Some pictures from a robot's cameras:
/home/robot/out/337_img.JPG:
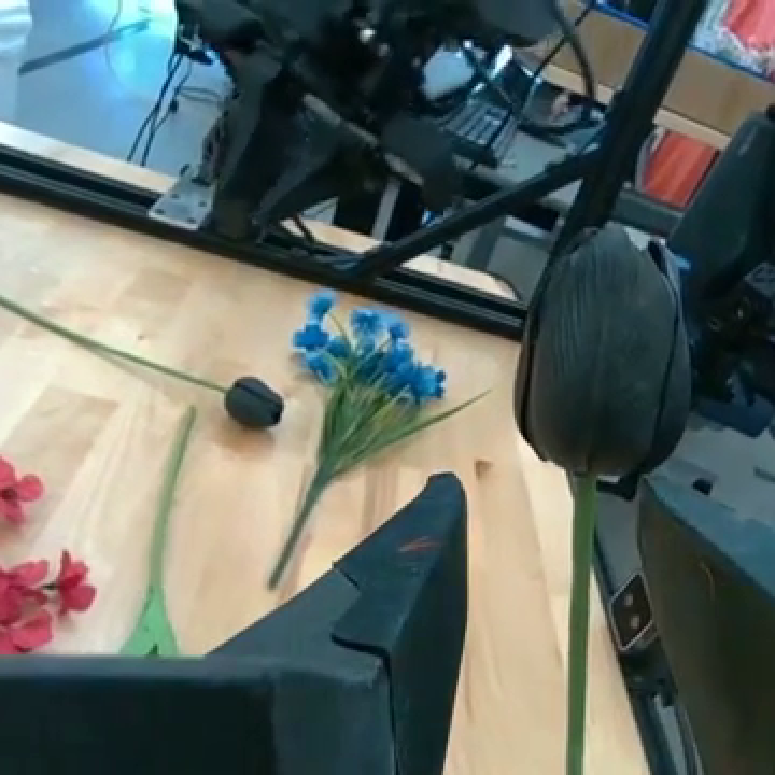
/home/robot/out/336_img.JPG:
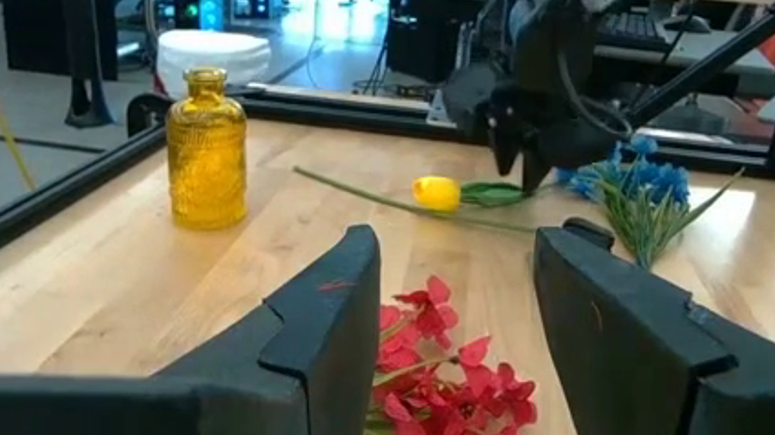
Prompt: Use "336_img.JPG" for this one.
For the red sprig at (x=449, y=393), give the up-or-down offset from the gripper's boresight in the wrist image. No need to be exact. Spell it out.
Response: Fifteen centimetres down

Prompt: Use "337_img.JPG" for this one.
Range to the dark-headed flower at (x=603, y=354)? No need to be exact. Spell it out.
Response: Twelve centimetres

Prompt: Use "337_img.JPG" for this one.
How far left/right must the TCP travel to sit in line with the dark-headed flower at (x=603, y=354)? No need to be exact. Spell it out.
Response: One centimetre right

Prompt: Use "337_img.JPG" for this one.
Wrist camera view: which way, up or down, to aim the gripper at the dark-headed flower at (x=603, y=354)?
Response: Up

